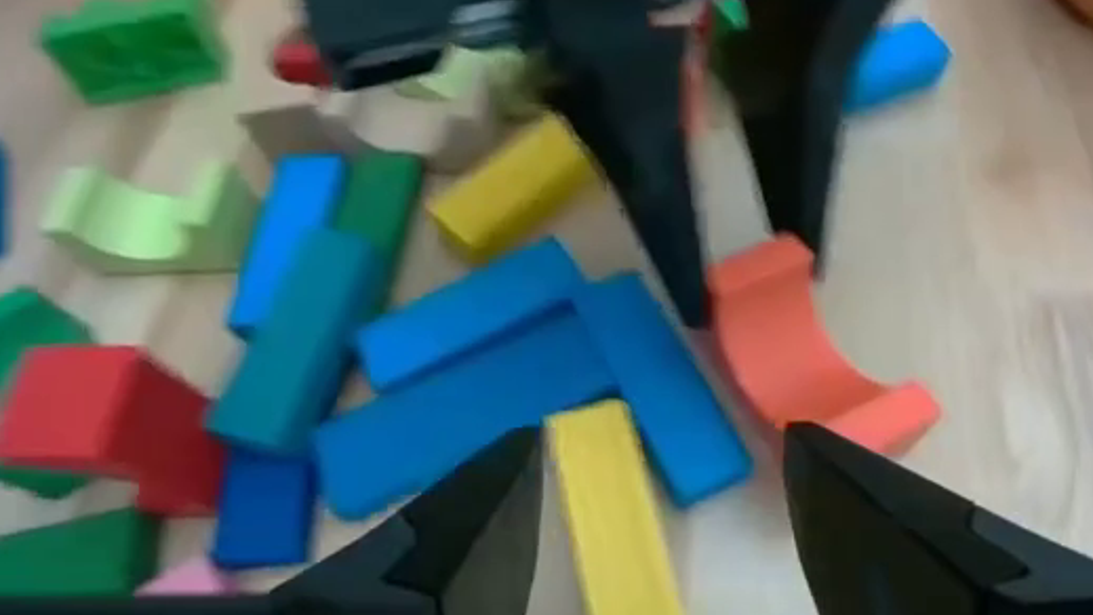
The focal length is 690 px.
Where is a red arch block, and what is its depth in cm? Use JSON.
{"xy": [803, 386], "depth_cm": 17.3}
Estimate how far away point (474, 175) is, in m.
0.247
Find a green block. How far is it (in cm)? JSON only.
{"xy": [137, 47], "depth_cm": 29.1}
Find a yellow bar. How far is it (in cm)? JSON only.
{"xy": [634, 607], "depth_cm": 17.6}
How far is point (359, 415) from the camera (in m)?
0.207
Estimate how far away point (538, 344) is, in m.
0.216
